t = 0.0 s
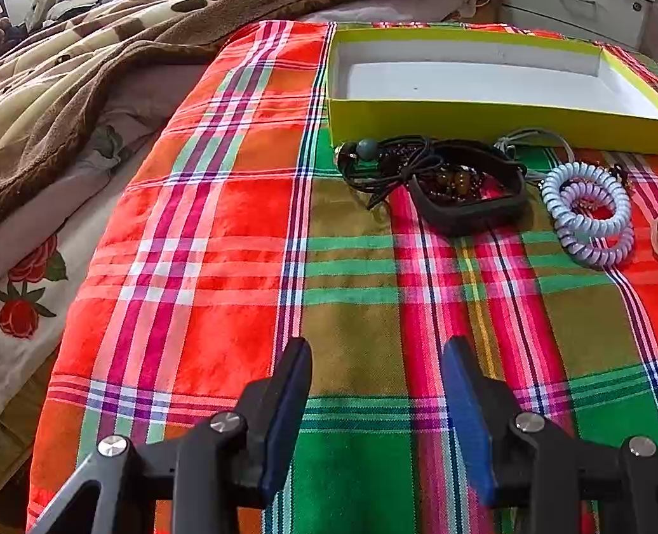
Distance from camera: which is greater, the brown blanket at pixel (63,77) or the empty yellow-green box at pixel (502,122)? the brown blanket
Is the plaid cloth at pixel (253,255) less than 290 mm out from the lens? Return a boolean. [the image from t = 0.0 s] true
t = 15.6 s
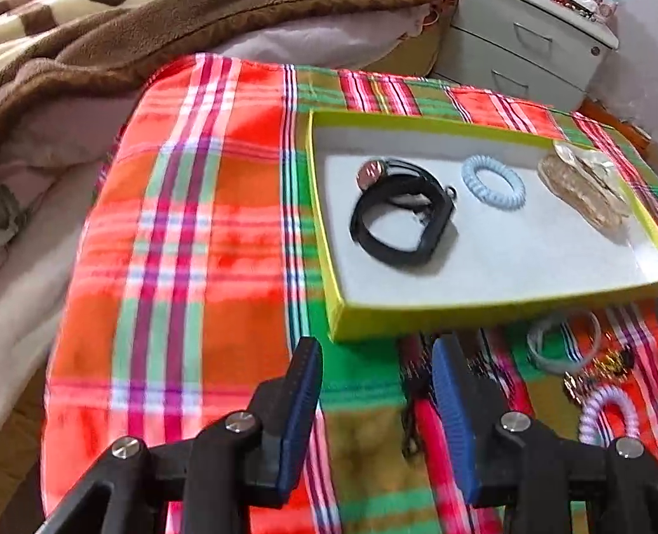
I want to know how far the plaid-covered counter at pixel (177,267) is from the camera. 195 mm
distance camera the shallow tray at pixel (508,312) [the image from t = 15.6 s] 182 mm
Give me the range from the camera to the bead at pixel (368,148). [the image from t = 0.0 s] 214 mm
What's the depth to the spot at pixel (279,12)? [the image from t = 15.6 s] 443 mm
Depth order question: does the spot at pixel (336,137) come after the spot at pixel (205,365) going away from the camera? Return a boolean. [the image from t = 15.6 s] true
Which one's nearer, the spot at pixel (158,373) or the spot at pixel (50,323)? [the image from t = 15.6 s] the spot at pixel (158,373)
